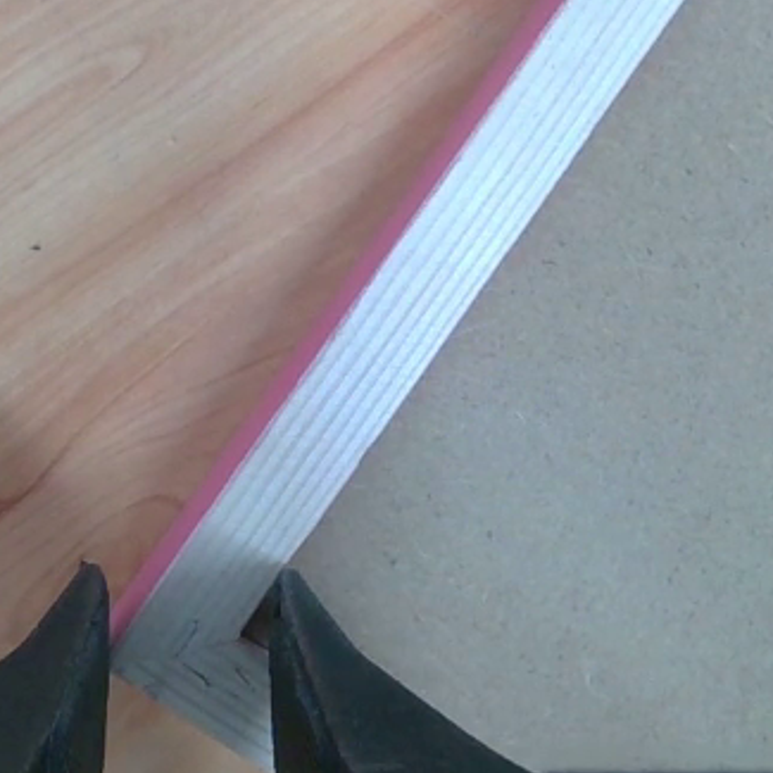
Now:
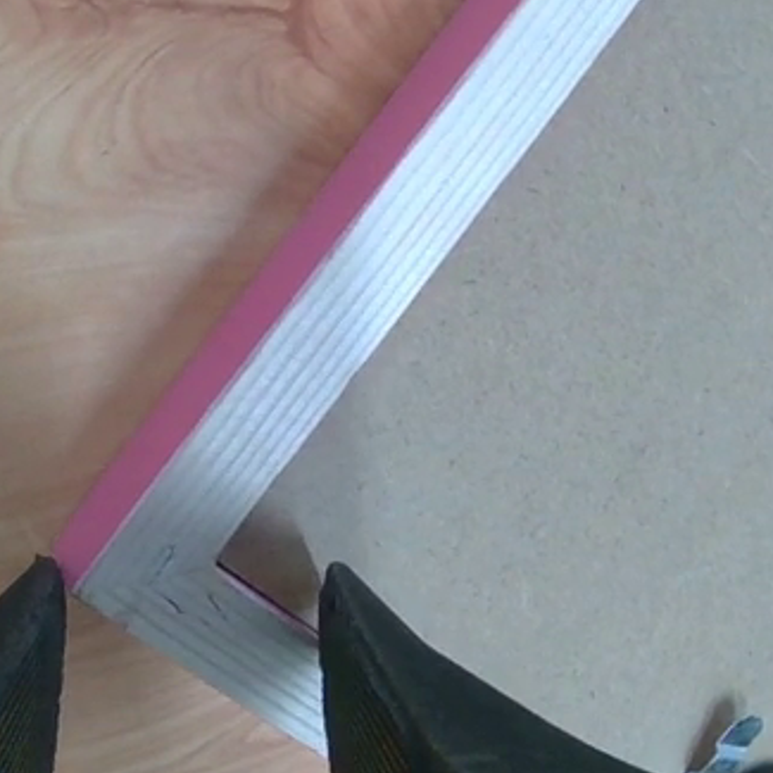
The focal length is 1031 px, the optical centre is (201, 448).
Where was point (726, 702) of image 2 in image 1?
out of view
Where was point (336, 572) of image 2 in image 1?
on the gripper
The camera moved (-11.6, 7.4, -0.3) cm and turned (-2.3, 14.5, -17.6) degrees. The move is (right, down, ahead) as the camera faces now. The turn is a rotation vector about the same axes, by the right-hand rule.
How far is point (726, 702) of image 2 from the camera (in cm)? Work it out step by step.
In image 1: out of view, so can't triangulate
Depth ≈ 19.3 cm
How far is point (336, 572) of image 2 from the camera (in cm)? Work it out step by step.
In image 1: it moves with the camera, so can't triangulate
Depth ≈ 14.1 cm
